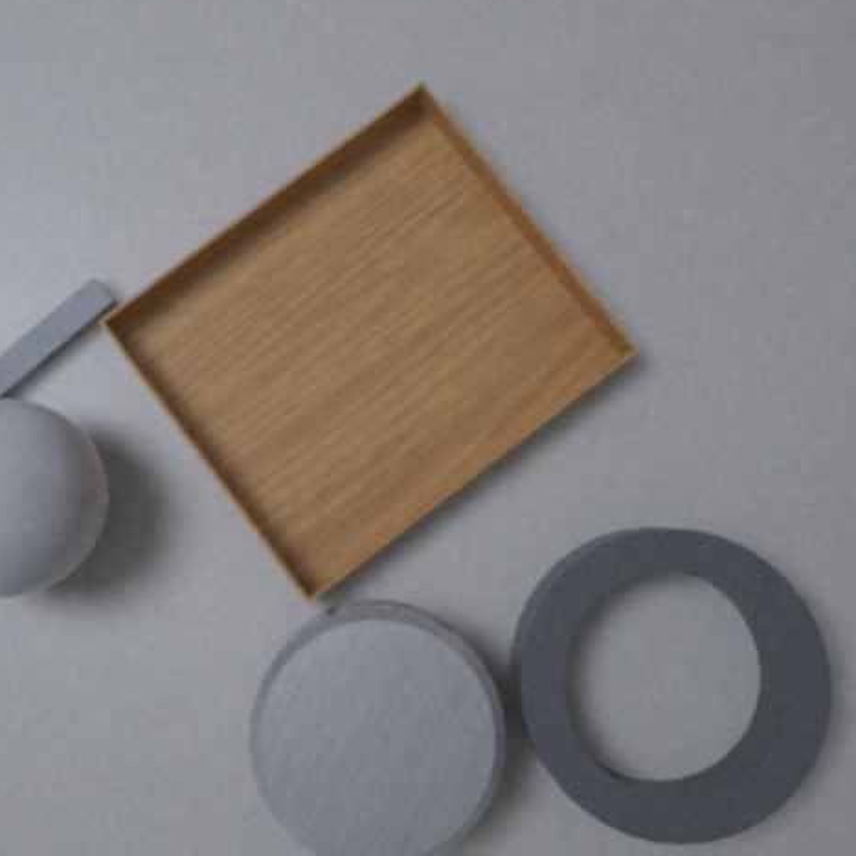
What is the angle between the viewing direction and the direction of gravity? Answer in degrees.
6 degrees.
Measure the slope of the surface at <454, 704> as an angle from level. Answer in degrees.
0 degrees.
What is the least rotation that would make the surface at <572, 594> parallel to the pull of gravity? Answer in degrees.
90 degrees.
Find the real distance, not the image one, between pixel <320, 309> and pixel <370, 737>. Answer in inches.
6.1 in.
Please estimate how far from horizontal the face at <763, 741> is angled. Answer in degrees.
90 degrees.
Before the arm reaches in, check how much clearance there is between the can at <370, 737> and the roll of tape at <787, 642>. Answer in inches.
0.3 in.
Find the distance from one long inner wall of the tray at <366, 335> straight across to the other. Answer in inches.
4.8 in.
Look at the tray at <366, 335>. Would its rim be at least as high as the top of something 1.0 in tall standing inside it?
No.
